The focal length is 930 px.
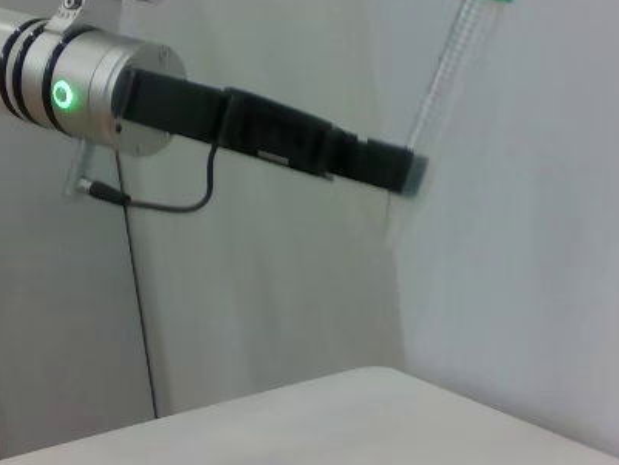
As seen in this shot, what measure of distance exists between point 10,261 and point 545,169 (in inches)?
51.86

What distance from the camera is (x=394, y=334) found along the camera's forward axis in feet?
3.897

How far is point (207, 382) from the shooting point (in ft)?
5.668

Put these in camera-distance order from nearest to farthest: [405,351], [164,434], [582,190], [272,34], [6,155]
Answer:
1. [582,190]
2. [164,434]
3. [405,351]
4. [272,34]
5. [6,155]

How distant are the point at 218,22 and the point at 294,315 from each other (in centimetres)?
46.2

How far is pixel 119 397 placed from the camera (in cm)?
193.0

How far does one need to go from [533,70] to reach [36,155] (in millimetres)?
1282

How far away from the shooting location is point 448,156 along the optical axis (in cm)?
80.3

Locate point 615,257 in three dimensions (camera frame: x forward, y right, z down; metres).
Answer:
(0.668, 0.211, 0.017)

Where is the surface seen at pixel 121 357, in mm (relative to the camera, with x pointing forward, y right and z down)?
(1921, -388, 258)

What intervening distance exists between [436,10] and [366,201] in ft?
1.410

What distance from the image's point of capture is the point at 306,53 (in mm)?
1230

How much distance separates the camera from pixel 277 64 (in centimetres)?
130.0

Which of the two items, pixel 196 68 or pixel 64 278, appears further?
pixel 64 278

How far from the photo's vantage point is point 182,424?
811 mm

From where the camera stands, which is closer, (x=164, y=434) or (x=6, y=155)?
(x=164, y=434)

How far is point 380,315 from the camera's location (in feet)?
3.954

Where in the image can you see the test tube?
(453, 78)
